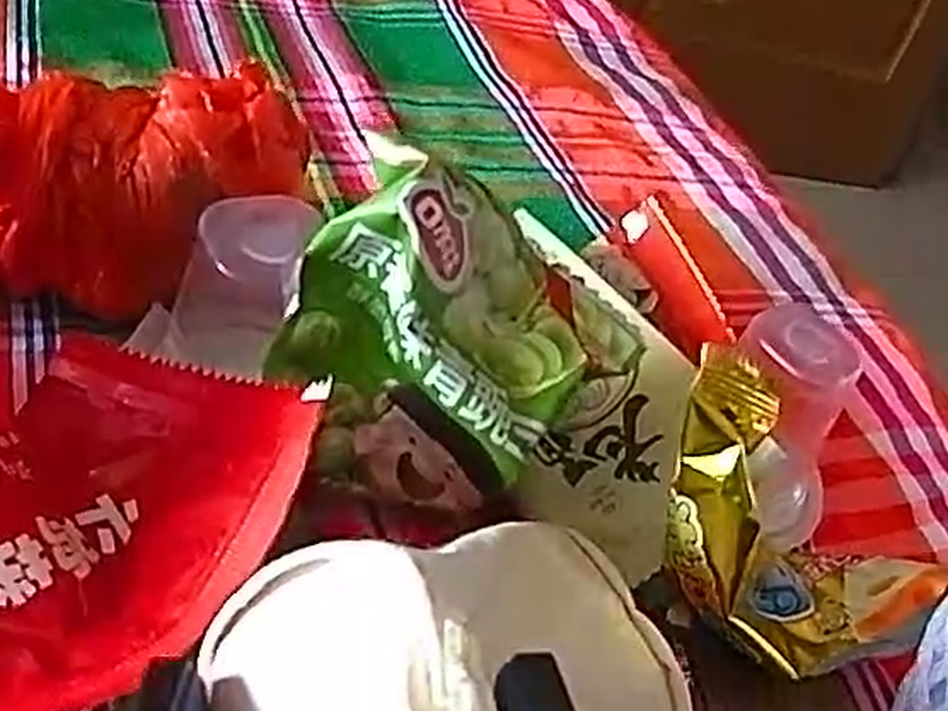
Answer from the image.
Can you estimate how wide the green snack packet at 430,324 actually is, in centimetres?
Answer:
Approx. 4.9 centimetres.
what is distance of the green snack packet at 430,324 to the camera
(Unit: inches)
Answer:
Approx. 6.6 inches.
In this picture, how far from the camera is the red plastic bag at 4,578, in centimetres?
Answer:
Approx. 15.4 centimetres.
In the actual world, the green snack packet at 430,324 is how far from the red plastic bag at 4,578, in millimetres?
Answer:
Approx. 78 millimetres.
